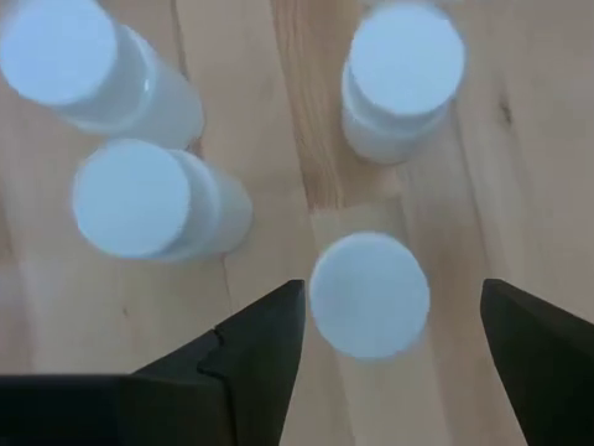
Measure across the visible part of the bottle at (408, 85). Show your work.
Real size: about 3.3 cm
Edges: (346, 64), (450, 99)
Apparent size = sqrt((450 - 346)^2 + (99 - 64)^2) = 110 px
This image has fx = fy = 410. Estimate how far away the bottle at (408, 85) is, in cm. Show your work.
Distance = focal length * real size / apparent size = 410 * 3.3 / 110 = 12.3 cm
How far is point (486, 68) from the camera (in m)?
0.19
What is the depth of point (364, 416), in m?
0.19
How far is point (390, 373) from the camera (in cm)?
18.8
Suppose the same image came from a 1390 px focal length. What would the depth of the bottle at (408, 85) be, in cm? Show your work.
Distance = focal length * real size / apparent size = 1390 * 3.3 / 110 = 41.7 cm
